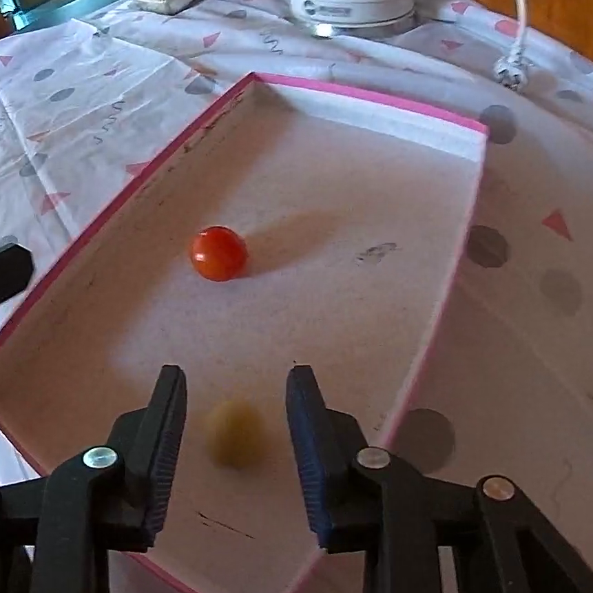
**What distance is the pink-rimmed tray at [369, 102] from the camera at?
Options: 9.3 centimetres | 27.6 centimetres | 47.5 centimetres | 16.0 centimetres**
27.6 centimetres

**open gripper how much for the red tomato at [219, 253]?
Options: 3.2 centimetres | 5.4 centimetres**
3.2 centimetres

**When you look at this photo, can you tell me which of the two, the blurred yellow-brown round fruit at [236, 433] or the red tomato at [219, 253], is positioned farther away from the camera that took it?
Options: the red tomato | the blurred yellow-brown round fruit**
the red tomato

